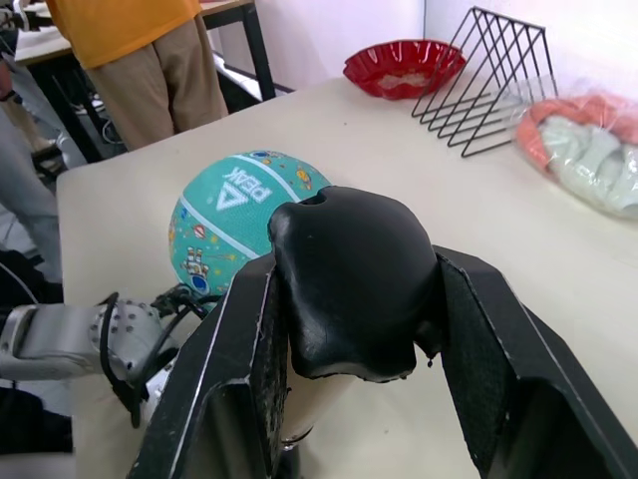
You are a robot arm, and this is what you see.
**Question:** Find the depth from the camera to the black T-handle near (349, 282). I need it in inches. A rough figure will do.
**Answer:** 3

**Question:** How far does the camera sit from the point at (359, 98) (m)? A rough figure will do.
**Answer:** 0.75

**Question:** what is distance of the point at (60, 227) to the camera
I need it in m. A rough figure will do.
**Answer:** 0.59

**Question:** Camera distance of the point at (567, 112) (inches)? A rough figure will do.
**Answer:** 20

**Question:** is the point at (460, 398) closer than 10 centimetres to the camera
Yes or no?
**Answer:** yes

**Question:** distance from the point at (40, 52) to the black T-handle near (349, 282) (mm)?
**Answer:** 1496

